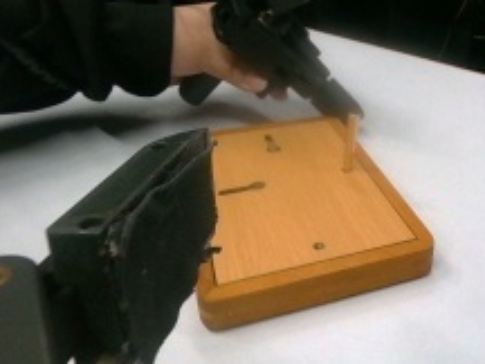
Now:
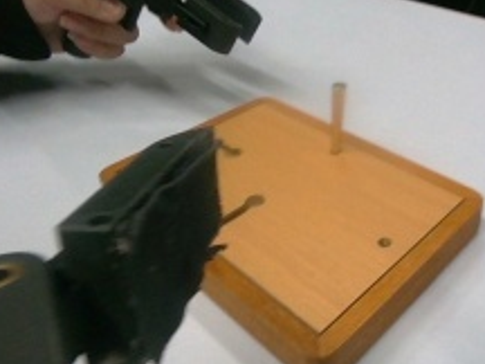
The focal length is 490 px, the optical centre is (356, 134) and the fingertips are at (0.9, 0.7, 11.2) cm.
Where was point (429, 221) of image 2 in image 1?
[368, 244]
